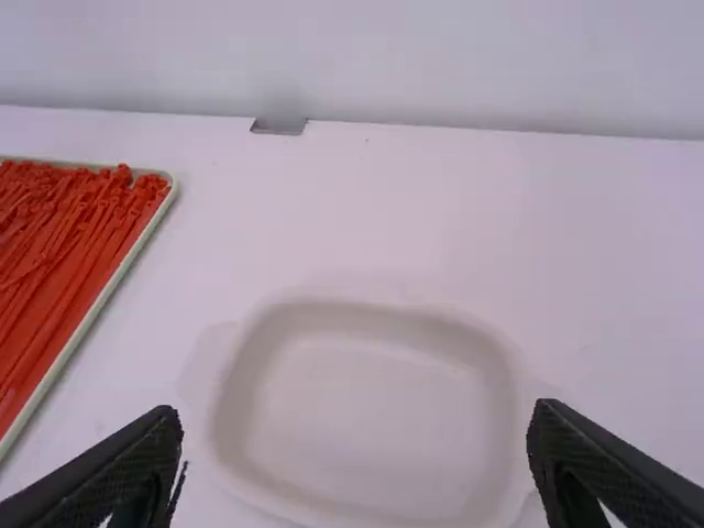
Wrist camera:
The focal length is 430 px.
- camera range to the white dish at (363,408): 29.3 centimeters
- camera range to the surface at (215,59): 49.9 centimeters
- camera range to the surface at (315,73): 48.6 centimeters
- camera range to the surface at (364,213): 41.0 centimeters
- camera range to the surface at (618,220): 38.0 centimeters
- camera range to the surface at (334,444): 27.9 centimeters
